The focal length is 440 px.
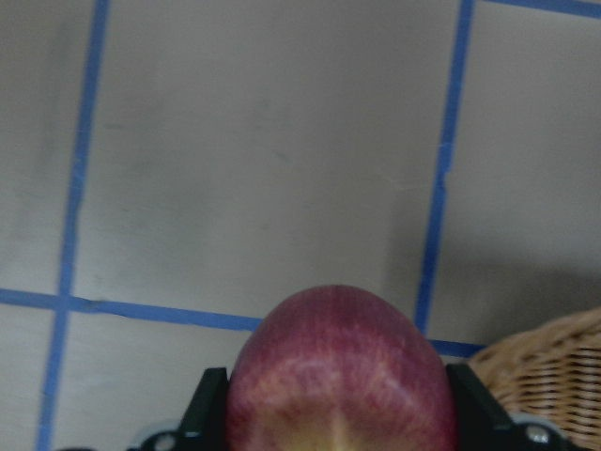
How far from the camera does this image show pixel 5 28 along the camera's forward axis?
27.9 cm

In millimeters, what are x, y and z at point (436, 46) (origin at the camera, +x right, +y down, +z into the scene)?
(89, -120, 292)

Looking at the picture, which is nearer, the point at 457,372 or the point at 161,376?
the point at 457,372

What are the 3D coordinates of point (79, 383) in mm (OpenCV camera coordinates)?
(-148, 105, 288)

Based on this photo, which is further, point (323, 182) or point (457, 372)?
point (323, 182)

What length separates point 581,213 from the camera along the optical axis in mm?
300

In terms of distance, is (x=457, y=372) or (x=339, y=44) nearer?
(x=457, y=372)

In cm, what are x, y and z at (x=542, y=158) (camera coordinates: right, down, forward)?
(16.4, -4.6, 29.7)

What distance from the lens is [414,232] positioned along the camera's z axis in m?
0.295

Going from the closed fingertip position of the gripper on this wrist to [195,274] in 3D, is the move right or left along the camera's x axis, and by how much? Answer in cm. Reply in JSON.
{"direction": "left", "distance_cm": 8.2}

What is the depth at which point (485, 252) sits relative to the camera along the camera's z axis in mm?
298

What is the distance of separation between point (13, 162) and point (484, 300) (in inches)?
12.80

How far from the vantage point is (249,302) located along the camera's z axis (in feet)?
0.957

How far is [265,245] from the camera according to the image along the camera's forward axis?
291 millimetres

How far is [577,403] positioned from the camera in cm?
28.7

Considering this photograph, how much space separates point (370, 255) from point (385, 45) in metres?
0.140

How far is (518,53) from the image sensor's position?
29.4cm

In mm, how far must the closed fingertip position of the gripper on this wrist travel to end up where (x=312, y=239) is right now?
141

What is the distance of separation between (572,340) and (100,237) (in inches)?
12.40

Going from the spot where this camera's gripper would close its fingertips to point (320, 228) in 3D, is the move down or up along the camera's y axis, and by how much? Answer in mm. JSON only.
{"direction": "up", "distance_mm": 55}

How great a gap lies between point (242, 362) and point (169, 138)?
18.7 centimetres

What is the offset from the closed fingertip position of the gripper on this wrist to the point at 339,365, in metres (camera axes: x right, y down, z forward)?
(-0.001, -0.016, -0.031)

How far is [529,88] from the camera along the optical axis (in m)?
0.296

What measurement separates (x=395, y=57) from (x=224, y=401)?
24.2cm

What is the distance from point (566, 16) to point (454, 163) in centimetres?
12.7
